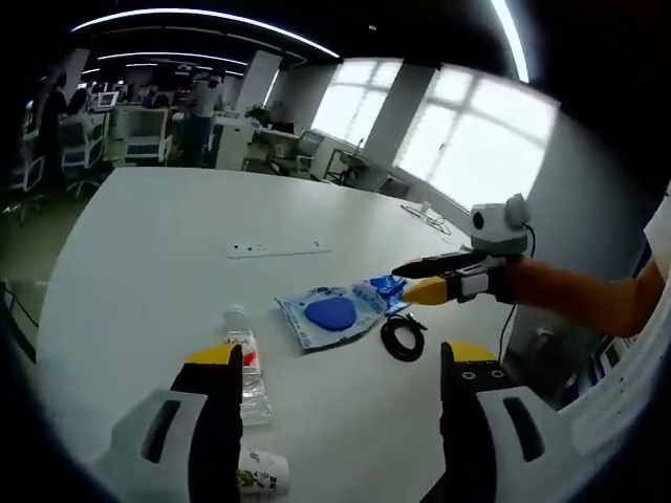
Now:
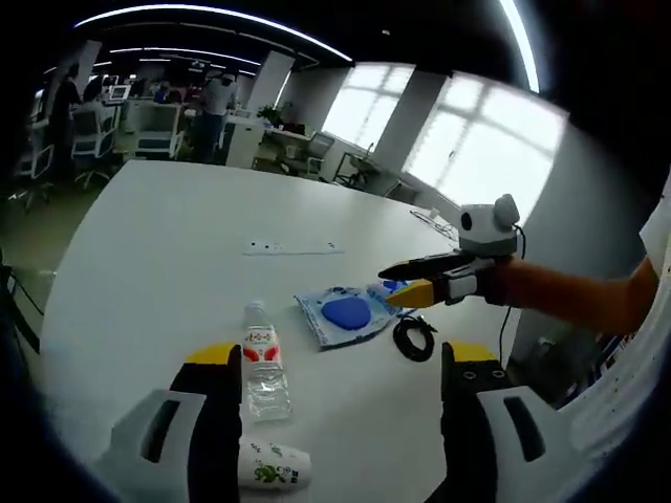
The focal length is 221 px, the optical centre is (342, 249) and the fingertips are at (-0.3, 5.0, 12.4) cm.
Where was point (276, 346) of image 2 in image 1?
[253, 351]
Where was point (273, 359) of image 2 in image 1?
[250, 365]
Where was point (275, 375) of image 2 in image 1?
[252, 381]
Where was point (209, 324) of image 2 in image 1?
[191, 329]
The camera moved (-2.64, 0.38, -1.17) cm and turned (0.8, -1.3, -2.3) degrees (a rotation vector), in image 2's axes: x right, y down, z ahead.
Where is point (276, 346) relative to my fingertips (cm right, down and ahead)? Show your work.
Match in image 1: (253, 351)
Lens distortion: too large to triangulate
Depth by eye ≈ 24.9 cm
Right of the camera ≈ -8.3 cm
Down from the camera ≈ 12.3 cm
Offset = (right, down, depth) − fingertips = (-8.3, 12.3, 24.9) − (-0.3, 5.0, 12.4) = (-8.0, 7.3, 12.5) cm
Between the fingers? no
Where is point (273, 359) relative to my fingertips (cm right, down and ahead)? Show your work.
Match in image 1: (250, 365)
Lens distortion: too large to triangulate
Depth by eye ≈ 23.0 cm
Right of the camera ≈ -8.2 cm
Down from the camera ≈ 13.2 cm
Offset = (right, down, depth) − fingertips = (-8.2, 13.2, 23.0) − (-0.3, 5.0, 12.4) = (-7.9, 8.2, 10.6) cm
Between the fingers? no
